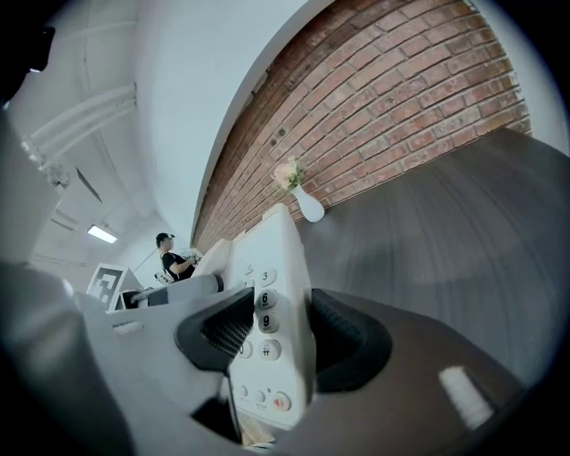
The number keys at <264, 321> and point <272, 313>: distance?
1.0 centimeters
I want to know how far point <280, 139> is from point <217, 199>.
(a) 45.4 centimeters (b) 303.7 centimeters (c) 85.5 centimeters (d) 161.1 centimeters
(c)
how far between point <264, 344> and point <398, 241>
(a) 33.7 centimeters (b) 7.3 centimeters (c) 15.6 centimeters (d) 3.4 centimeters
(a)
